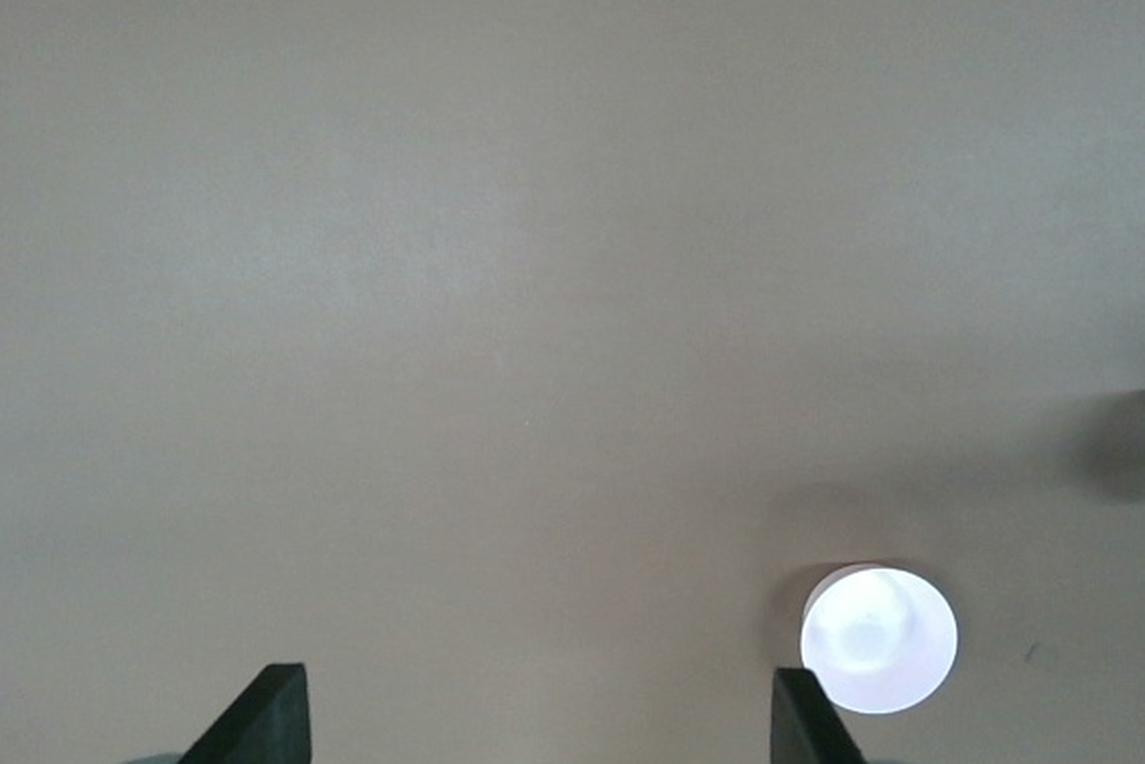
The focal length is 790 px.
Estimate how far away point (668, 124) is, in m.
0.586
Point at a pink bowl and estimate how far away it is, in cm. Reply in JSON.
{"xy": [880, 639], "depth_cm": 63.6}
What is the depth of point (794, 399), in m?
0.614
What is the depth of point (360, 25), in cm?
58.6
